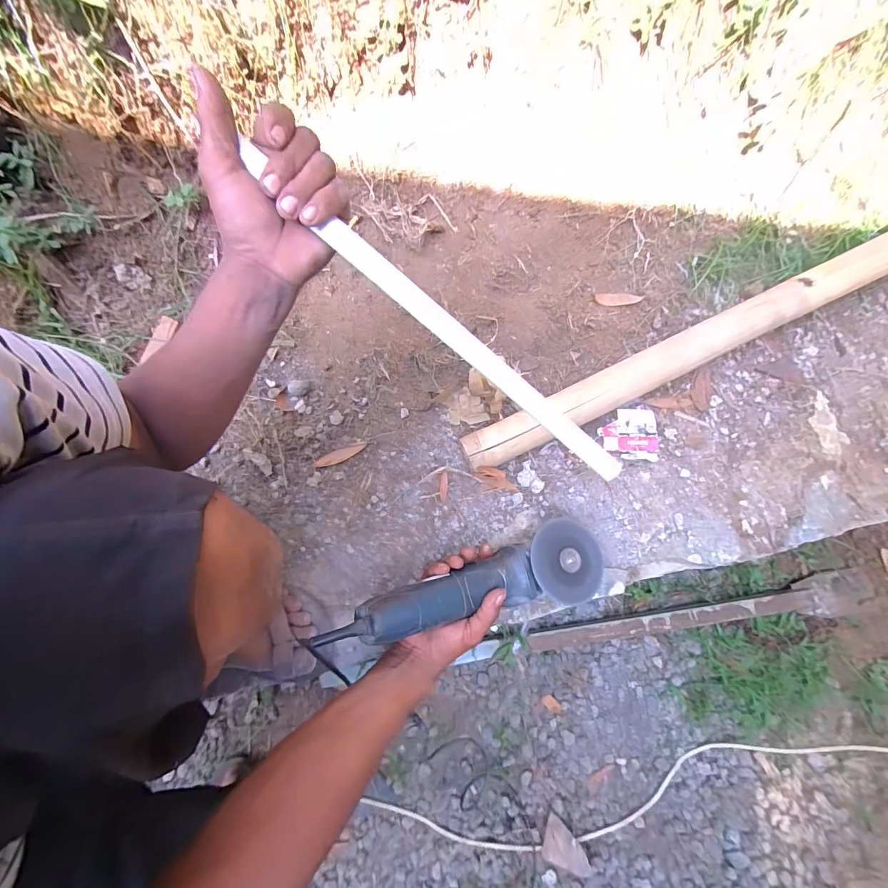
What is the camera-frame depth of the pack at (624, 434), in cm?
59.2
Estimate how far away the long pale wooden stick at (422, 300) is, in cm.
33.9
